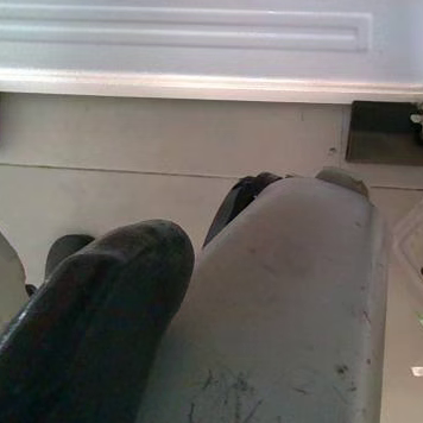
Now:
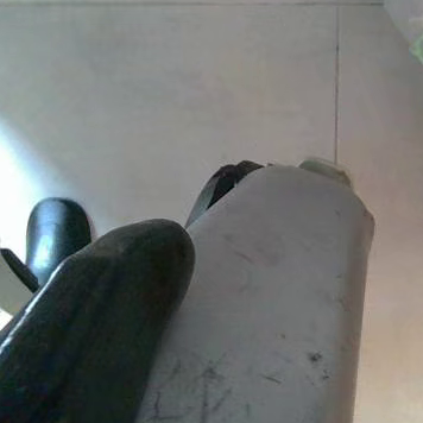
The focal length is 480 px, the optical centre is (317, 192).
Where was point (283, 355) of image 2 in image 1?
moved
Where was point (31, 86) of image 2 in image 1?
[32, 250]
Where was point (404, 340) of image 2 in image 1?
out of view
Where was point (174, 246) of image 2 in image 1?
on the gripper
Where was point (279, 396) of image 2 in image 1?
moved
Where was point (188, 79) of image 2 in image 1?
hidden
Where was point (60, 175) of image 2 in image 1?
hidden
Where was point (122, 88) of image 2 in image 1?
hidden
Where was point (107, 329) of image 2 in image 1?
on the gripper
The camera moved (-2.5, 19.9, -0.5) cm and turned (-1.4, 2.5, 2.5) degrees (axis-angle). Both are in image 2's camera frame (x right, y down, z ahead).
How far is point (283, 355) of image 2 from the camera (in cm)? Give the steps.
Match in image 1: it moved, so can't triangulate
Depth by eye ~ 9.9 cm
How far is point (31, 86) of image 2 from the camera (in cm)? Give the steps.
Match in image 1: (32, 250)
Lens distortion: small
Without the rotation = (32, 250) rotated by (1.4, -2.5, -2.5) degrees = (6, 253)
Shift in y = 253 - 86 = 167 px
Pixels from centre = 253 - 192 = 61 px
Depth = (focal length * move down - pixels from centre * move ahead) / shift = (480 * 19.9 - 61 * (-0.5)) / 167 = (9552 - (-30.5)) / 167 = 9582.5 / 167 = 57.4 cm
